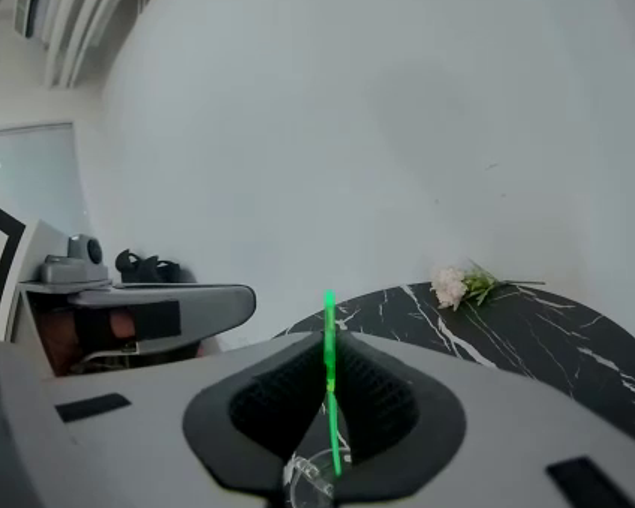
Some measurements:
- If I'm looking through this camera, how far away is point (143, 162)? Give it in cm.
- Close to 125.1 cm.
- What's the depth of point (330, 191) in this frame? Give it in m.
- Close to 0.698 m.
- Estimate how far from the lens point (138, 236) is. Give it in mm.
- Point (138, 236) sits about 1612 mm away.
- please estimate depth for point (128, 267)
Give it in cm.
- It's about 173.3 cm away.
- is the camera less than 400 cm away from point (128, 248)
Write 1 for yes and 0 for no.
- 1
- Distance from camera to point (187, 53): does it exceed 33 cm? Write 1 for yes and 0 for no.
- 1
